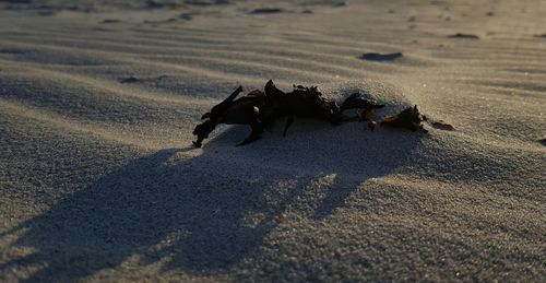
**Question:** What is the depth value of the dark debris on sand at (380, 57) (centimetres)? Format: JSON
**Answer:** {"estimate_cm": 140.2}

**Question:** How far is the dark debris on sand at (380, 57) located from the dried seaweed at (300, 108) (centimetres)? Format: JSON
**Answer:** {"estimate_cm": 46.9}

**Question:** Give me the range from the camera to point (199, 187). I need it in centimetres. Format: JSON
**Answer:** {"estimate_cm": 86.1}

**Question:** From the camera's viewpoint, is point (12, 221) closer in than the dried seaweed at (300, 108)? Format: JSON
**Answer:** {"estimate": true}

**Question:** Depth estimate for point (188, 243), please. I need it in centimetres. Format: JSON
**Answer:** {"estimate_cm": 79.5}

